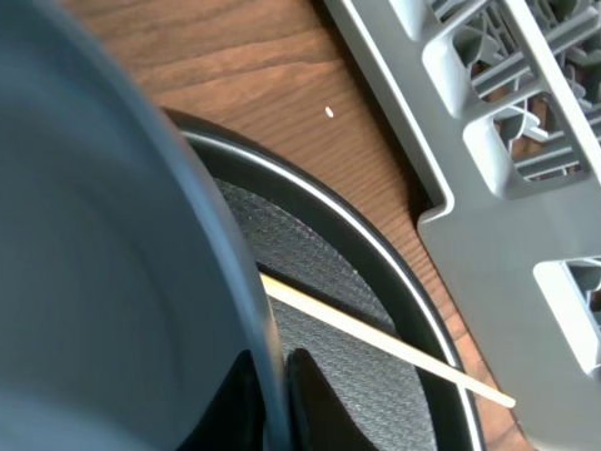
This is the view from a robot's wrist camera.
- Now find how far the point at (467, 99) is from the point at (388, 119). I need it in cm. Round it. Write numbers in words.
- five centimetres
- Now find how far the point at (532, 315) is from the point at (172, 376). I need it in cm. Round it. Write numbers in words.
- seventeen centimetres
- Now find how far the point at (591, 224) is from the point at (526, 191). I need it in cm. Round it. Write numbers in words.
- three centimetres
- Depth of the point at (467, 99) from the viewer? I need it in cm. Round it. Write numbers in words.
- eighteen centimetres
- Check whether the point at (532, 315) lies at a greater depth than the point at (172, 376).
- yes
